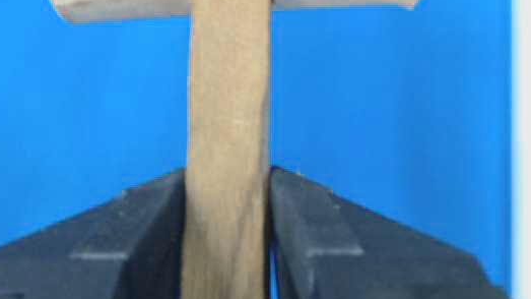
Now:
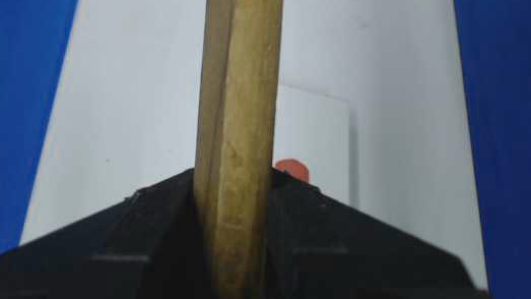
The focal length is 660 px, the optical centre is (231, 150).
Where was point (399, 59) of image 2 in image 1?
out of view
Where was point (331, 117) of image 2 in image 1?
out of view
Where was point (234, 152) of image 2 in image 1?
moved
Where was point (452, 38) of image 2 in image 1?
out of view
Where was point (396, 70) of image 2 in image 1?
out of view
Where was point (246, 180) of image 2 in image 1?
moved
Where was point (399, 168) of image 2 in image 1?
out of view
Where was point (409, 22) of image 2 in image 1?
out of view
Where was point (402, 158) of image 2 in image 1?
out of view
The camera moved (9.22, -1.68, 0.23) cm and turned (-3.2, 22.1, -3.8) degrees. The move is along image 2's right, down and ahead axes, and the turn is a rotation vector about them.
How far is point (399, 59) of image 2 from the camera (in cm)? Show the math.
Same point in image 1: out of view, so can't triangulate
Estimated depth ≈ 37.2 cm
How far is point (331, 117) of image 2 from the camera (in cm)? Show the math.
Same point in image 1: out of view, so can't triangulate
Estimated depth ≈ 31.8 cm
